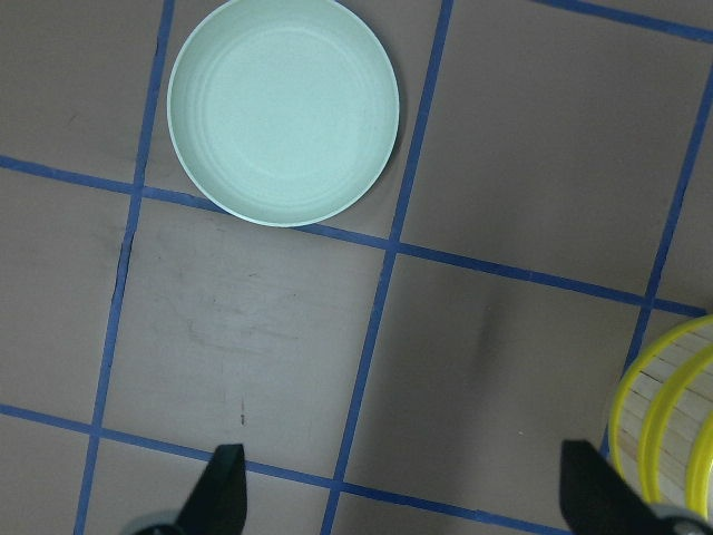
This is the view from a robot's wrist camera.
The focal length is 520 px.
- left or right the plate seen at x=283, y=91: left
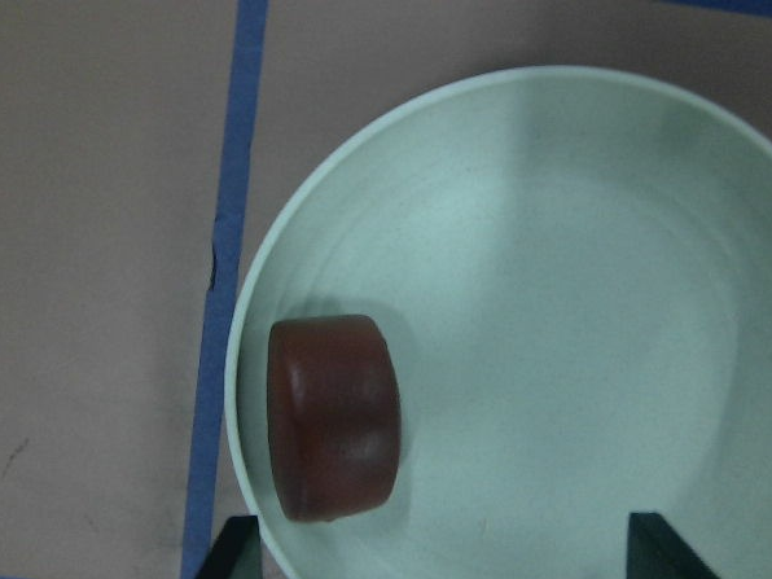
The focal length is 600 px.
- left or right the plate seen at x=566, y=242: right
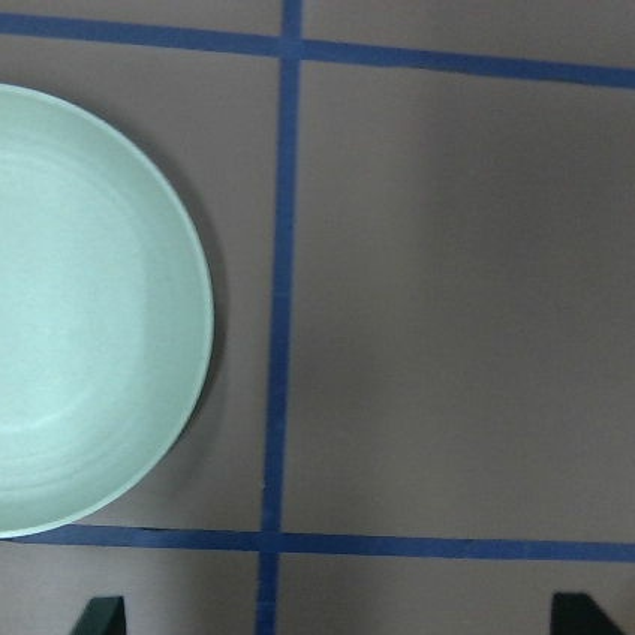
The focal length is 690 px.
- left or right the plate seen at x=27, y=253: left
